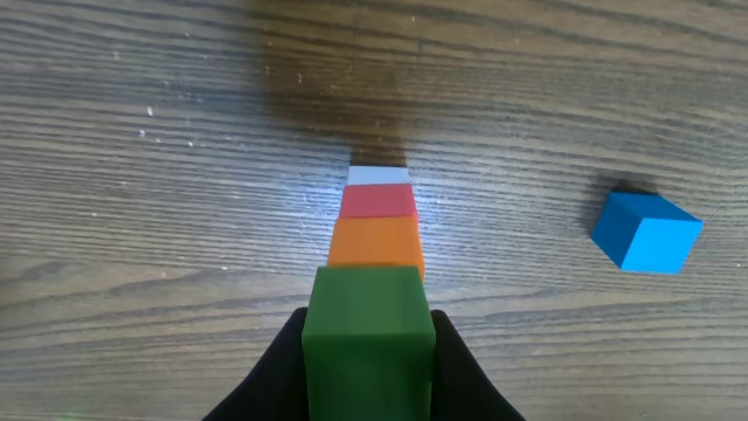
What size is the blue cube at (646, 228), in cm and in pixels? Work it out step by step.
Actual span ≈ 3.8 cm
Edge pixels: (625, 271), (662, 197)
Span in the image = √((662 - 625)² + (271 - 197)²) = 83 px
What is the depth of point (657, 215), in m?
0.157
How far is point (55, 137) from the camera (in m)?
0.166
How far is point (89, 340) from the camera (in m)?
0.219
